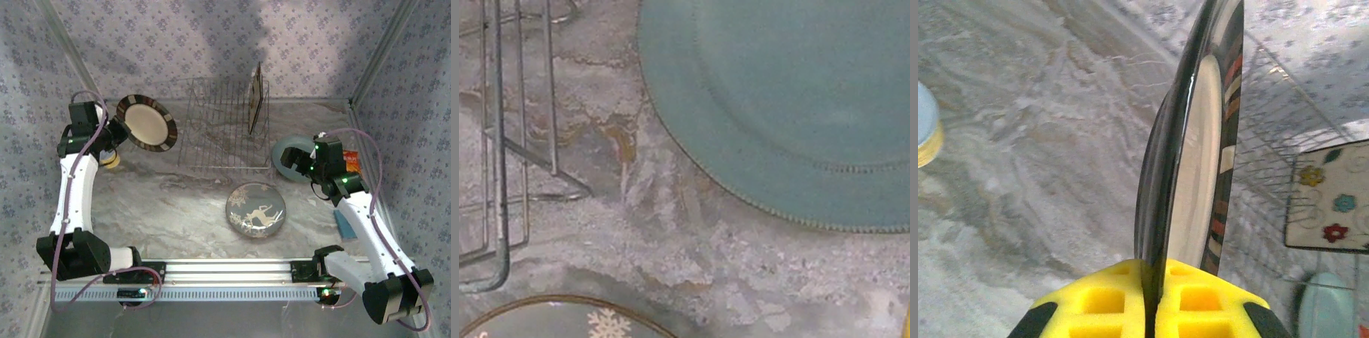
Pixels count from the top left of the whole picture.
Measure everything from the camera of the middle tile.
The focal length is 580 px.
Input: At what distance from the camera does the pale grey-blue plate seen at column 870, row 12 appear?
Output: Around 290 mm
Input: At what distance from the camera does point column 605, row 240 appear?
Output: Around 320 mm
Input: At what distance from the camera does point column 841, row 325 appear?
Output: Around 278 mm
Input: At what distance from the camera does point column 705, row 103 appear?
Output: Around 299 mm
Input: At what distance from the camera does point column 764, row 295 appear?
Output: Around 290 mm
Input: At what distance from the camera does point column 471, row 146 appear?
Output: Around 358 mm
